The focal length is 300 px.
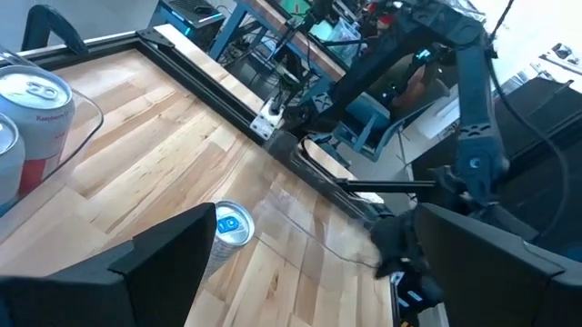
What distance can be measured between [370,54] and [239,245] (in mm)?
410

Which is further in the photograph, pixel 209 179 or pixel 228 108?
pixel 228 108

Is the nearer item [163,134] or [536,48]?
[163,134]

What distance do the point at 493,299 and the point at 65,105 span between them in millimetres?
341

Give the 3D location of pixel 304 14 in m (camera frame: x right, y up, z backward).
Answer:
(0.063, 0.845, -1.640)

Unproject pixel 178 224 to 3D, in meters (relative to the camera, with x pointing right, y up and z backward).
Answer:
(-0.032, -0.017, -0.083)

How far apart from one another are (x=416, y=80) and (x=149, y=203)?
190.3 centimetres

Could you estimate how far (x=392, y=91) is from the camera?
1.95 m

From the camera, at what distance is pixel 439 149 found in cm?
331.9

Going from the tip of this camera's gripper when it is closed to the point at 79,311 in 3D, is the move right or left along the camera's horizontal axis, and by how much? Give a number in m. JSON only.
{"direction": "left", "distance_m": 0.044}

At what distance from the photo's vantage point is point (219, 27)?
6.177 feet

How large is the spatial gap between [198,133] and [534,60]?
513.9 centimetres

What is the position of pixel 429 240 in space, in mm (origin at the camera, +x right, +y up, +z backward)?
(45, -25, -97)

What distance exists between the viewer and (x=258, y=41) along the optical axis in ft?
8.40

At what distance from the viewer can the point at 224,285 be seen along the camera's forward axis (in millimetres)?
398

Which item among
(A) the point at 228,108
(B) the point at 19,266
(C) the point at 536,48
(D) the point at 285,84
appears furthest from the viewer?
(C) the point at 536,48

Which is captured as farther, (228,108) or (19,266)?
(228,108)

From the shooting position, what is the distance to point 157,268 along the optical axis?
0.223 feet

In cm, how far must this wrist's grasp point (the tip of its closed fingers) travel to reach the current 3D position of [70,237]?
33.5

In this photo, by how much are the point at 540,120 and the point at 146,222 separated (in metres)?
3.29

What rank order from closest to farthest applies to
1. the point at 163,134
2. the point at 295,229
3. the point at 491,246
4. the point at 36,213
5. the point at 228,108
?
the point at 491,246 → the point at 36,213 → the point at 163,134 → the point at 295,229 → the point at 228,108

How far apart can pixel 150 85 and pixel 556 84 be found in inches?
143.12

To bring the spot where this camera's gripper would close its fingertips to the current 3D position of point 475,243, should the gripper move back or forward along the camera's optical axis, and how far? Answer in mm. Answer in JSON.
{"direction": "back", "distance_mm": 33}

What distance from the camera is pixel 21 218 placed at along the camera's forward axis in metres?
0.30

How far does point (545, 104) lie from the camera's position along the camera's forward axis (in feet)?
8.81

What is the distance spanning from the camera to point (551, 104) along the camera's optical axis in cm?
263.2

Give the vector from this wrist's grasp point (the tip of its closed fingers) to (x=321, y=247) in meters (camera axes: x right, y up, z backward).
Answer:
(0.045, -0.140, -0.463)
